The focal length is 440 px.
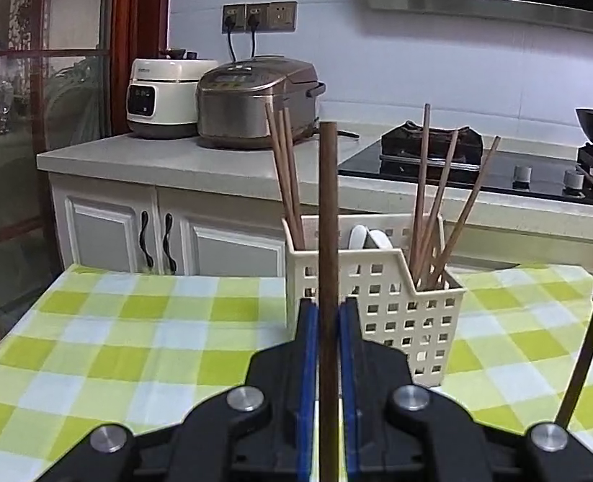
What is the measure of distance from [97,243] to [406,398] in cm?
107.6

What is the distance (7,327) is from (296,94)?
1.077 meters

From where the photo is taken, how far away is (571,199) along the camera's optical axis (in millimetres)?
648

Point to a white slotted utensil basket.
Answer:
[403,313]

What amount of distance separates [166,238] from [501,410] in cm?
75.4

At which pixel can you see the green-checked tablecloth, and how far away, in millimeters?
[115,364], 413 millimeters

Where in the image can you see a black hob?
(533, 176)

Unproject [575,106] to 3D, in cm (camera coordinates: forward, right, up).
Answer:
(101.0, 76.5, 36.0)

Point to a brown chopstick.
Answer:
[328, 234]

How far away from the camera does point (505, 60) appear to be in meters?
1.046

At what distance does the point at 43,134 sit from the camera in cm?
117.5

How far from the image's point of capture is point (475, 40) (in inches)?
41.65

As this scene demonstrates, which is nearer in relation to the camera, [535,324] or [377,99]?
[535,324]

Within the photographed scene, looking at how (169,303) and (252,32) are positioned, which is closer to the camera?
(169,303)

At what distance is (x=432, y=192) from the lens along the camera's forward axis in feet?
2.275

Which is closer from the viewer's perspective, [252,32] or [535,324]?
[535,324]

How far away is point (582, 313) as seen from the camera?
492mm

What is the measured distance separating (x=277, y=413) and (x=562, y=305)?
569 millimetres

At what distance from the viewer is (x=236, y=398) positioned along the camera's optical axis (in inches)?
3.12

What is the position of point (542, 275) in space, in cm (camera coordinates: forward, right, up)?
(60.4, 37.1, -5.9)

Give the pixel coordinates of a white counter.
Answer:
[158, 155]

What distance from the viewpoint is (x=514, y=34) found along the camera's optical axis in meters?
1.010
